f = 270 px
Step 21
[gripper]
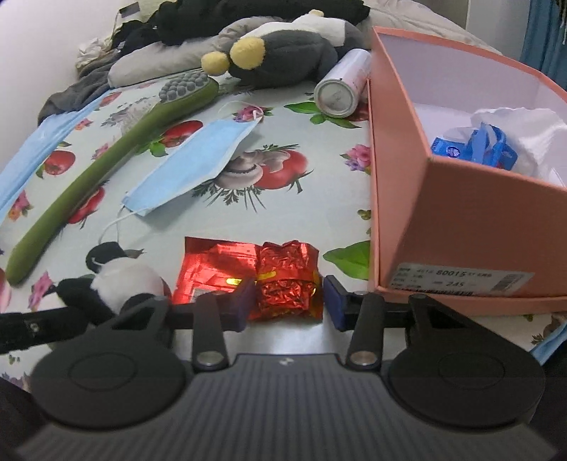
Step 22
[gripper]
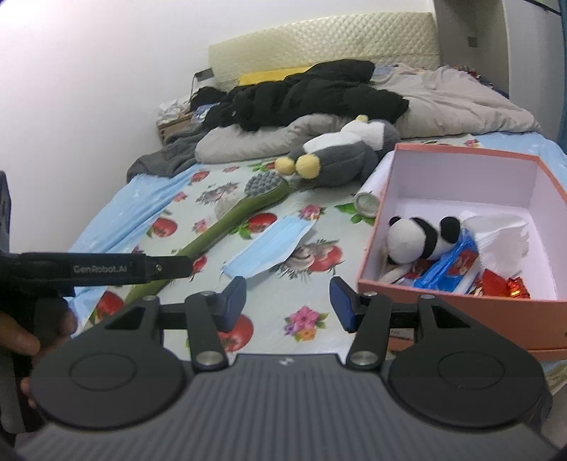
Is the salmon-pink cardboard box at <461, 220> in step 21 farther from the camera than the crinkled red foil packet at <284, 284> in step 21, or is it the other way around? the crinkled red foil packet
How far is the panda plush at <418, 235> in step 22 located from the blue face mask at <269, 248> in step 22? 26.6 centimeters
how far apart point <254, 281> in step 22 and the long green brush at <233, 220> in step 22 17.5 centimeters
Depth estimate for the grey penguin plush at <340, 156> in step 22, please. 51.3 centimeters
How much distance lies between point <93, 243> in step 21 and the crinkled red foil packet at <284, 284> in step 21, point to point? 21.3 centimeters
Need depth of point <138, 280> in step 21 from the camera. 14.7 centimeters
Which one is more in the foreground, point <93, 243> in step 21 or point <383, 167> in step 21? point <383, 167> in step 21
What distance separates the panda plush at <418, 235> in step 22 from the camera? 30.9 centimeters
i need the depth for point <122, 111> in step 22 144.6 centimeters
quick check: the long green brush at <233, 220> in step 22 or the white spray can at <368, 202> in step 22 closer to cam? the white spray can
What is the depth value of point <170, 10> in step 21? 49.6 centimeters
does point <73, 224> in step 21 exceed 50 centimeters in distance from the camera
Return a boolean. false
